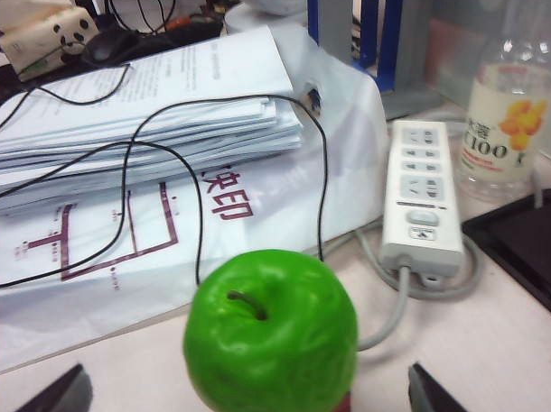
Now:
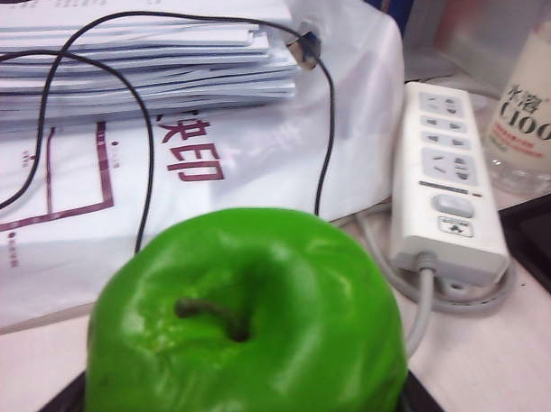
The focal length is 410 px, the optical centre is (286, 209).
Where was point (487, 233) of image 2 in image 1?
[448, 237]
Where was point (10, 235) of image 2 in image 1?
[111, 269]
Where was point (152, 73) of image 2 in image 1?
[195, 144]
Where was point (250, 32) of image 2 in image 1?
[262, 105]
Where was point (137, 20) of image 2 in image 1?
[180, 107]
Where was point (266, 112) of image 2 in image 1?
[281, 160]
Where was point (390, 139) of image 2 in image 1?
[378, 170]
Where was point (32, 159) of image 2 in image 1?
[119, 215]
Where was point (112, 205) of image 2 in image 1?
[177, 242]
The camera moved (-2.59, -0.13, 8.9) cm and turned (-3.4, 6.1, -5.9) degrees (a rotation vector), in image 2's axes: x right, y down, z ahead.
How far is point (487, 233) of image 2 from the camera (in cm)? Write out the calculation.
Match in image 1: (448, 237)
Lens distortion: small
Corrected for the turn = (448, 237) rotated by (3.4, -6.1, 5.9) degrees = (397, 226)
Parallax in x = 397 - 487 = -90 px
Pixels from centre = 397 - 286 = 111 px
Depth = (focal length * move right - pixels from centre * move ahead) / parallax = (410 * (-2.59) - 111 * 8.9) / (-90) = (-1061.9 - 987.9) / (-90) = -2049.8 / (-90) = 22.8 cm
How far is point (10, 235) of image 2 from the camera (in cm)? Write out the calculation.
Match in image 1: (111, 269)
Lens distortion: small
Corrected for the turn = (111, 269) rotated by (3.4, -6.1, 5.9) degrees = (54, 225)
Parallax in x = 54 - 10 = 44 px
Pixels from centre = 54 - 286 = -232 px
Depth = (focal length * move right - pixels from centre * move ahead) / parallax = (410 * (-2.59) - (-232) * 8.9) / 44 = (-1061.9 - (-2064.8)) / 44 = 1002.9 / 44 = 22.8 cm
